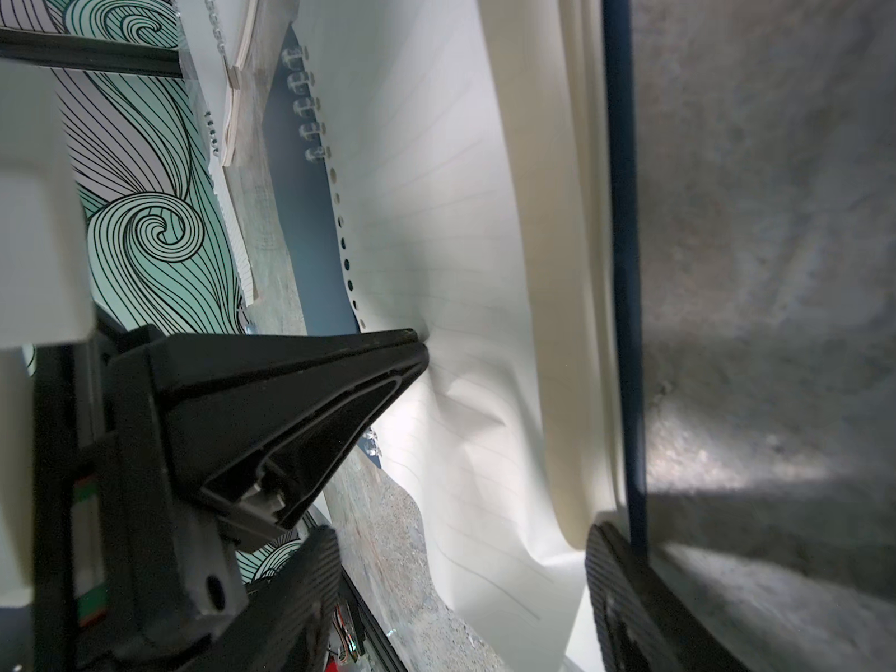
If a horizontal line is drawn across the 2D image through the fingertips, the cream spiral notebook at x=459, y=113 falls above it.
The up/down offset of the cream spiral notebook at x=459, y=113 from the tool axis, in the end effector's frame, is 9.1 cm up.
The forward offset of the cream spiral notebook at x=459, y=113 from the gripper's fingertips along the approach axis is 4.2 cm.
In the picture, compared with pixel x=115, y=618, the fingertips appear higher.
